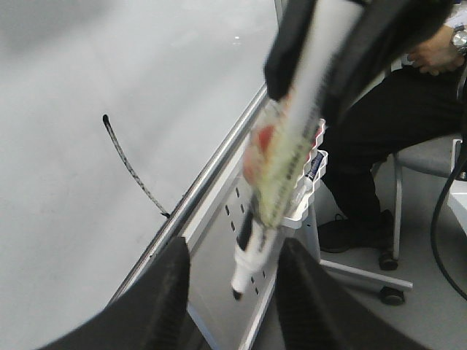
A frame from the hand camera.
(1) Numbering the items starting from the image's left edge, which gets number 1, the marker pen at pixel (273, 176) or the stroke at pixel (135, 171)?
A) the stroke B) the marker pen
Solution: A
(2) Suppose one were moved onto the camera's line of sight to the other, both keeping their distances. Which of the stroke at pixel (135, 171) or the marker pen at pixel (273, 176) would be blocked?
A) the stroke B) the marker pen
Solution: A
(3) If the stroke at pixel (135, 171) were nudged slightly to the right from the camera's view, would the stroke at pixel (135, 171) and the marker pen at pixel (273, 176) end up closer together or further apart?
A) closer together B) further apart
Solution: A
